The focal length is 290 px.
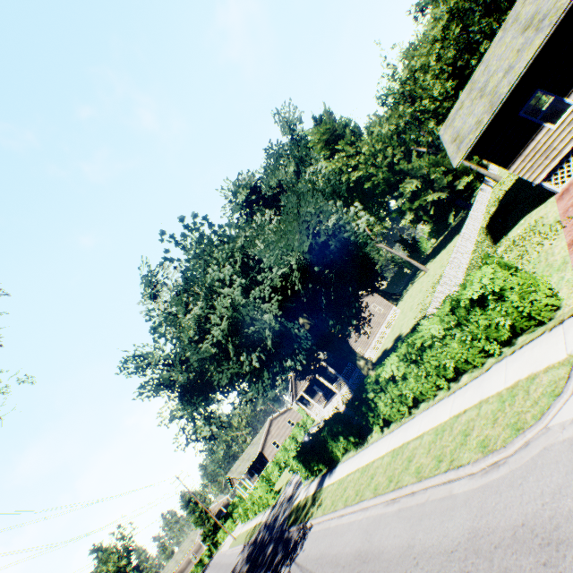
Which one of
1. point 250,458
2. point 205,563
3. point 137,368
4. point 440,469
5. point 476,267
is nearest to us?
point 440,469

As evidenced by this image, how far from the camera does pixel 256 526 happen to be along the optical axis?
2994 centimetres

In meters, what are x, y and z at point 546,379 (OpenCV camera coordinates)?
(5.65, 2.01, 6.23)

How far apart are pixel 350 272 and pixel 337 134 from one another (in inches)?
1427

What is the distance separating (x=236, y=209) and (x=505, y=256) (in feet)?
165

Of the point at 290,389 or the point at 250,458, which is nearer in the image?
the point at 290,389

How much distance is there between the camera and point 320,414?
116 feet

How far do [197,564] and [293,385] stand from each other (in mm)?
54020

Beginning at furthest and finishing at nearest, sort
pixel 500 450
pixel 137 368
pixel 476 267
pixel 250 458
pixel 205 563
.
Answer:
pixel 205 563
pixel 250 458
pixel 476 267
pixel 137 368
pixel 500 450

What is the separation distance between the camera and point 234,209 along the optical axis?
190ft

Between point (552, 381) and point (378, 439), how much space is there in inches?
362

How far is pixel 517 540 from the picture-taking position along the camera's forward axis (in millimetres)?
4660

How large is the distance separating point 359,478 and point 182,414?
862cm

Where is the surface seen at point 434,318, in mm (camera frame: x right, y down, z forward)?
(5022, 1077, 9711)

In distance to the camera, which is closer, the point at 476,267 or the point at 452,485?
the point at 452,485

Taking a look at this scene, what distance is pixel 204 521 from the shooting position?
58.0 m

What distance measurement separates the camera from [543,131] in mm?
12656

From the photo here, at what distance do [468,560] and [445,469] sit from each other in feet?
7.53

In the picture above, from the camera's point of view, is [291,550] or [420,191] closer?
[291,550]

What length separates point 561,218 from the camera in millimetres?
11203

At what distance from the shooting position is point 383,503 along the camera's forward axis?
9.40m

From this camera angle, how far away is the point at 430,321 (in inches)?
384

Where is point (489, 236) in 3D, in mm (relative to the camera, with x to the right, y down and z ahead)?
(14278, -3499, 20172)
